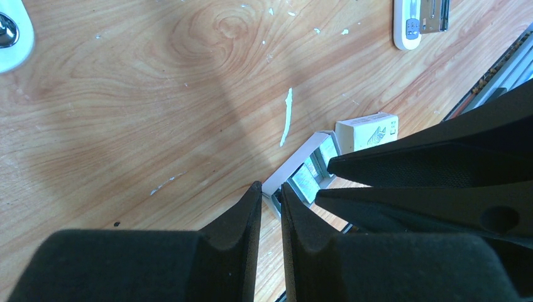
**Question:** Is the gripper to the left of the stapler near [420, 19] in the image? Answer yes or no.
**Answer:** Yes.

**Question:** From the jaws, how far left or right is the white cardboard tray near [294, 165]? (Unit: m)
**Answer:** 0.014 meters right.

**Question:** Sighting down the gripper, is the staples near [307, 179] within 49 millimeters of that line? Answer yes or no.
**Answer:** Yes.

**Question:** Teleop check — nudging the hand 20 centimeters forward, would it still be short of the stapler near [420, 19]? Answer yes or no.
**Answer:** No.

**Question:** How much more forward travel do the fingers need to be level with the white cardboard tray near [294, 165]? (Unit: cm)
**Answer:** 1.5 centimeters along the approach axis.

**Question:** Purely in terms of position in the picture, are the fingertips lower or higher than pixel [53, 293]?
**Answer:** In the picture, the fingertips appear higher than pixel [53, 293].

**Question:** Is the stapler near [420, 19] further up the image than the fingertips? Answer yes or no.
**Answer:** Yes.

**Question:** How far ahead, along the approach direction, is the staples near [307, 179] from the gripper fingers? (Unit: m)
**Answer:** 0.011 meters.

